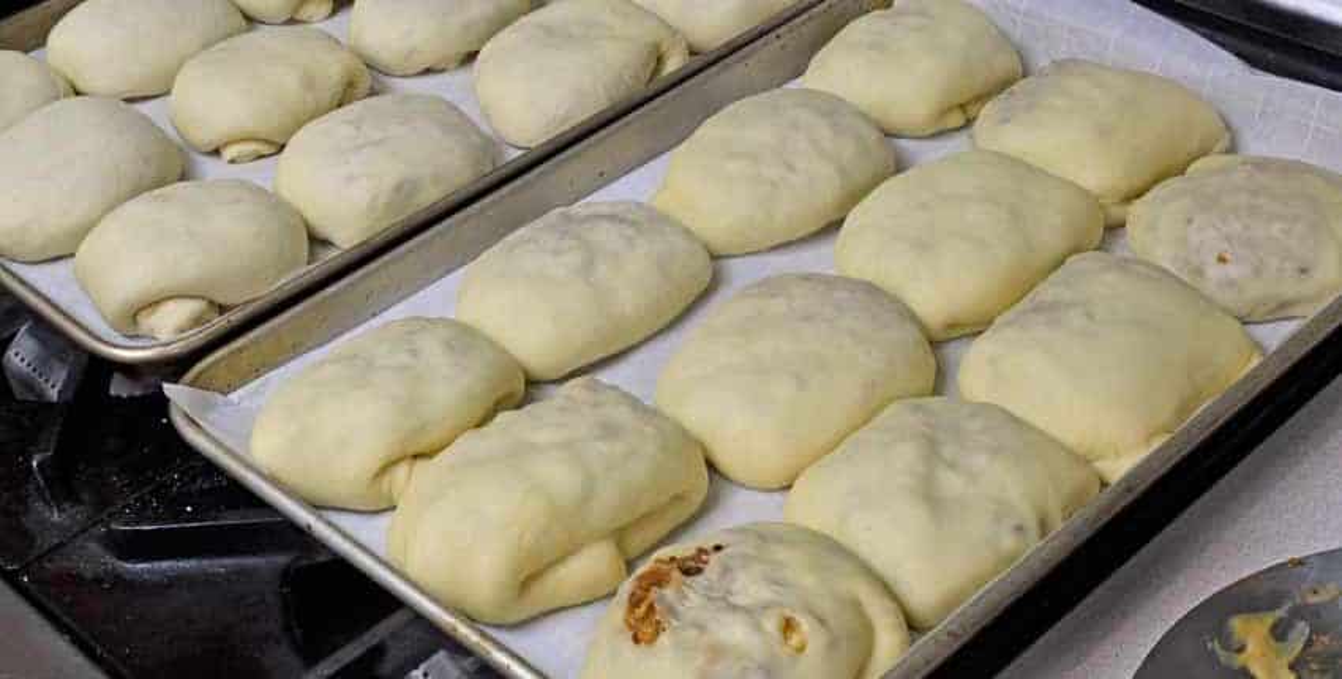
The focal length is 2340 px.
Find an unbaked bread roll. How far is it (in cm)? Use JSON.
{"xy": [545, 502], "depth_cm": 75.6}
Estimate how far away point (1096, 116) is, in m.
0.929
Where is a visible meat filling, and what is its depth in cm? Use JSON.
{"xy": [654, 581], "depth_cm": 72.4}
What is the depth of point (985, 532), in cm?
74.7
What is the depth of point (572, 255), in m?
0.868
